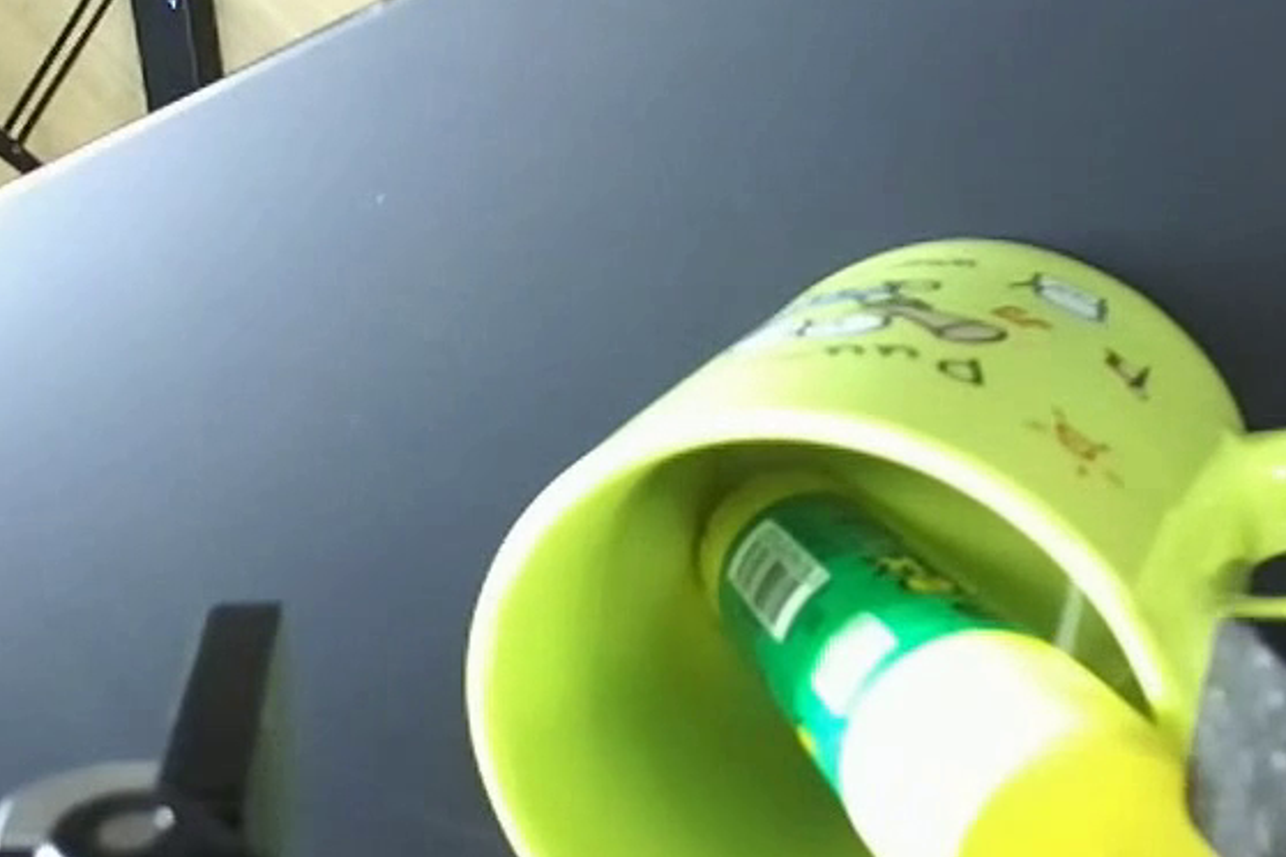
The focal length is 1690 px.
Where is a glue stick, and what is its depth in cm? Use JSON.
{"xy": [1003, 772], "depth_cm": 16.5}
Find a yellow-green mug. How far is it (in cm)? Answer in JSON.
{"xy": [971, 381], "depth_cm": 19.3}
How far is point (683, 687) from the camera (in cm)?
23.8
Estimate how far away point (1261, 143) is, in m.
0.24
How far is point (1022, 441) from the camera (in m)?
0.18
